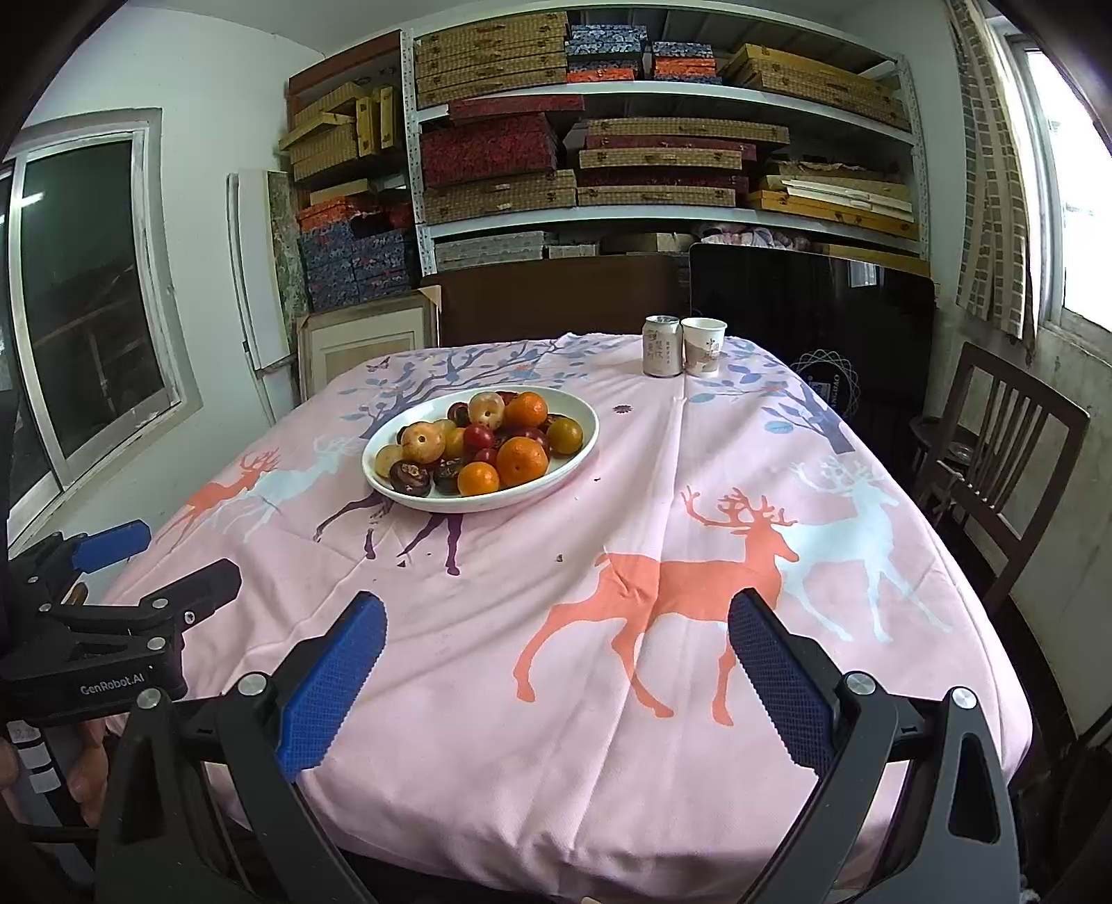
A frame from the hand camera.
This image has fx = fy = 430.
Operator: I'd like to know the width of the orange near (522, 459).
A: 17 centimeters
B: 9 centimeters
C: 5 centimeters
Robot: C
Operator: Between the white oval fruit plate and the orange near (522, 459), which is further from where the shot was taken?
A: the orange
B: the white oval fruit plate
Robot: B
